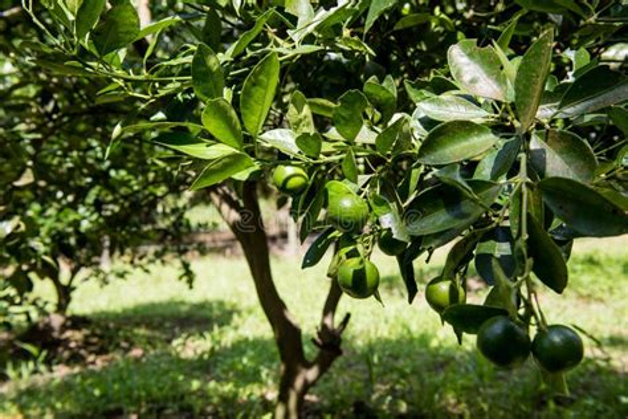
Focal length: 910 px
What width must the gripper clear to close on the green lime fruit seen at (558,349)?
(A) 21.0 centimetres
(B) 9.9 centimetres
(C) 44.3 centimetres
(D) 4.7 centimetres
D
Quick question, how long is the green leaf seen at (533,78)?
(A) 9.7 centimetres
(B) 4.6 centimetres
A
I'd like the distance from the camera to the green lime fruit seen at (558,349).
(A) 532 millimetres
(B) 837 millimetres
B
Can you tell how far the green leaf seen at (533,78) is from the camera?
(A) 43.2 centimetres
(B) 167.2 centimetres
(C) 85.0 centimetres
C
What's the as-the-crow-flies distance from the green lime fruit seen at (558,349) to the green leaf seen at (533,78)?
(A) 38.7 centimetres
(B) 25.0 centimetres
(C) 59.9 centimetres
B
